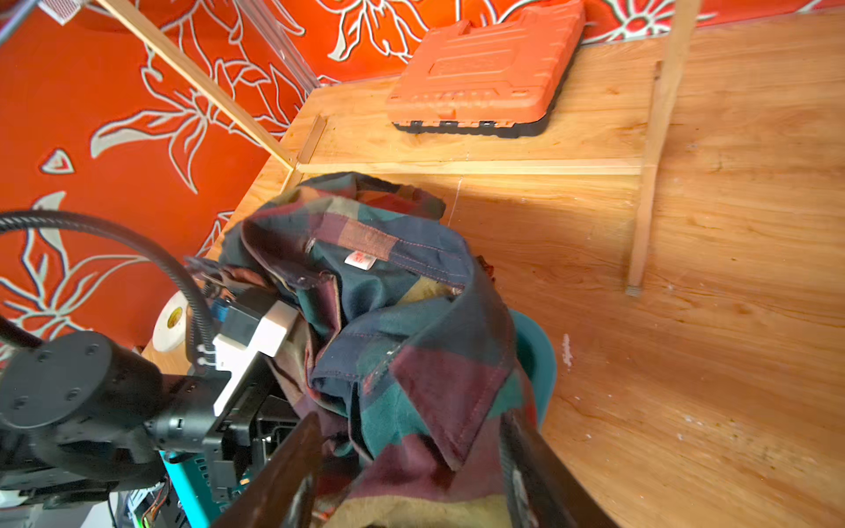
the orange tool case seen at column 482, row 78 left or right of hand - right
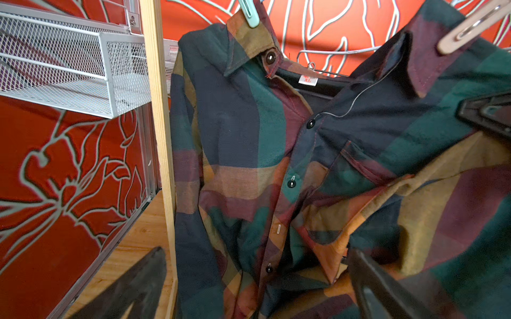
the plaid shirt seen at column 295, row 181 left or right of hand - right
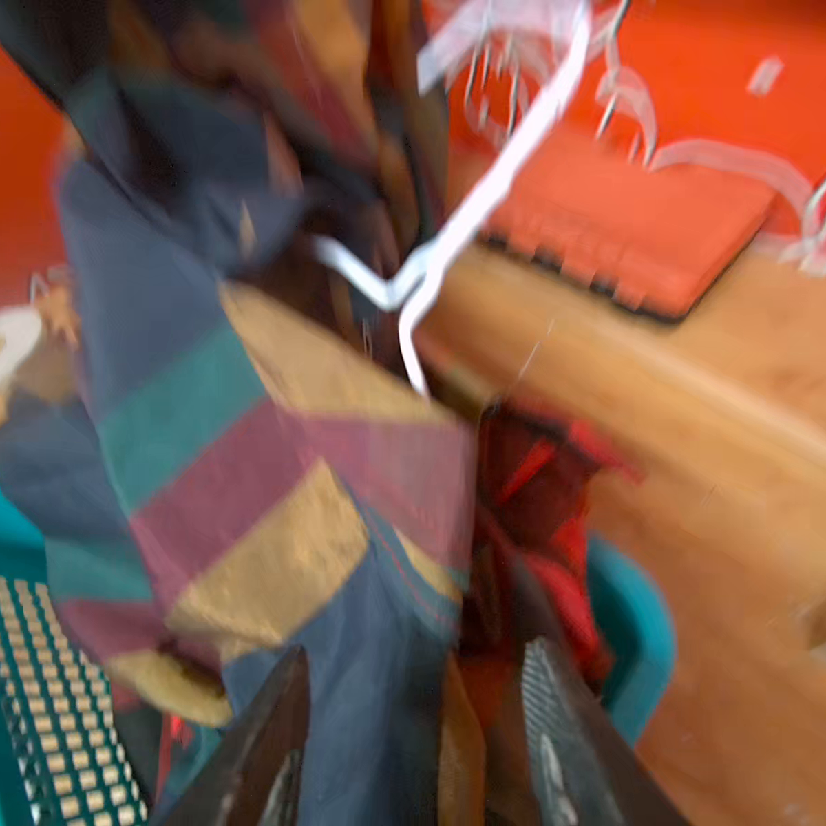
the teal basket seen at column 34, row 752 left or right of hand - left
